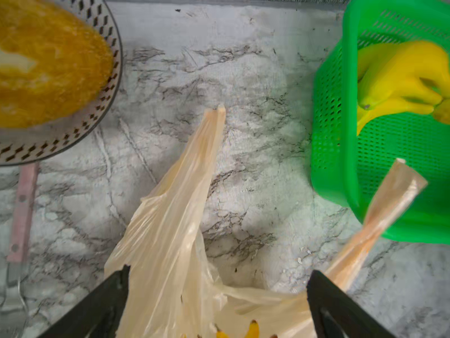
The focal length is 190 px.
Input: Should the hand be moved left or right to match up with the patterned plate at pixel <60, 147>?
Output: Left.
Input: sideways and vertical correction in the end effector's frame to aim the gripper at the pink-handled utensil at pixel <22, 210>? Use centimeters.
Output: Left by 19.6 centimeters, down by 3.1 centimeters.
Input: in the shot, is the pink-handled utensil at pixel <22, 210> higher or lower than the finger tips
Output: Higher.
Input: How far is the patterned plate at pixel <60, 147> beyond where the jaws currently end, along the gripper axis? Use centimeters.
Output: ~10.6 centimeters.
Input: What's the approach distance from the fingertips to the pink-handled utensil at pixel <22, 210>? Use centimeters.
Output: ~9.3 centimeters.
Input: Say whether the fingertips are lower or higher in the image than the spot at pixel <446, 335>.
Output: Higher.
